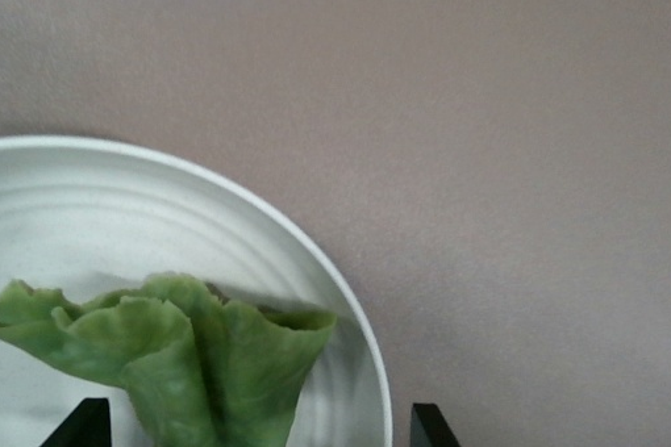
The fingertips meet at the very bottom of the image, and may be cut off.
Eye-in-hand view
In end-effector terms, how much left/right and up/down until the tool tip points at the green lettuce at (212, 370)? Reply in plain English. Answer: Aiming the tool tip at the green lettuce at (212, 370) without moving forward requires 1.4 cm to the left and 2.3 cm up.
